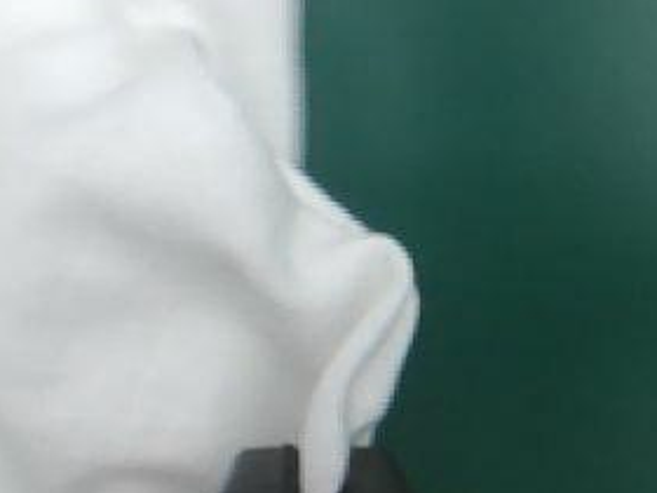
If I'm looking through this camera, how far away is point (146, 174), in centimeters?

about 13.3 centimetres

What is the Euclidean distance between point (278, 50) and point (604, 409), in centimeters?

about 6.2 centimetres

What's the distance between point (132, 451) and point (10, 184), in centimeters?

about 3.7 centimetres

